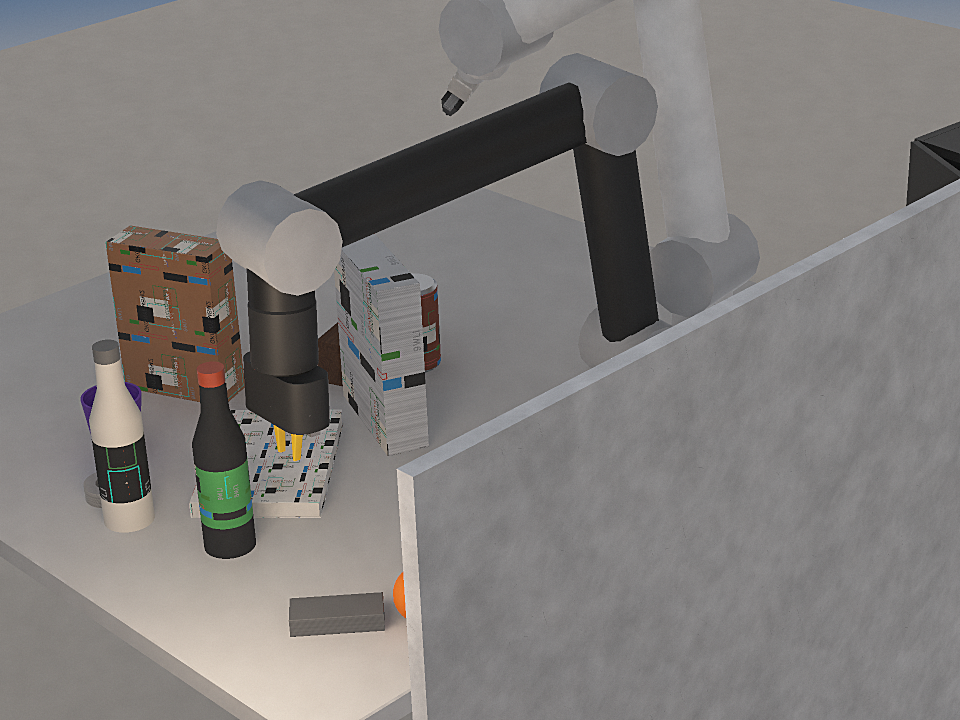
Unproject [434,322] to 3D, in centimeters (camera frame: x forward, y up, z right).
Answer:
(255.0, 5.0, -6.1)

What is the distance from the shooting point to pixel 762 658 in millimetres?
2077

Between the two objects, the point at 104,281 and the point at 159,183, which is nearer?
the point at 104,281

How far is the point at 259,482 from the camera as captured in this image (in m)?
2.29

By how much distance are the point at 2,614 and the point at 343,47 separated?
3536 millimetres

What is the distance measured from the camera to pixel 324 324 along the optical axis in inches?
106.99

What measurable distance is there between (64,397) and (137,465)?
379 millimetres

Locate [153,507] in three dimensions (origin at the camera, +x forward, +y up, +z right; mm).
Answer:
(2263, -175, -387)

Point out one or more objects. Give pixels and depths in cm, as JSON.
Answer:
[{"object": "bottle", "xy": [119, 446], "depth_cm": 218.9}]

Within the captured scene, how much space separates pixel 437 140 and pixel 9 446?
2.473 ft

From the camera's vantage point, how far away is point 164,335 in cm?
249.6

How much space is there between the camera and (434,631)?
5.431ft

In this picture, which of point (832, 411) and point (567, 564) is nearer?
point (567, 564)

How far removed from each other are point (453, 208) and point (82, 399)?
2.962 feet

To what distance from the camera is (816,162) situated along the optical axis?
570.6 cm

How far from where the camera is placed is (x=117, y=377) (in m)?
2.17

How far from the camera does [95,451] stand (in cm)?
220.5

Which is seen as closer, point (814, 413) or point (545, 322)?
point (814, 413)
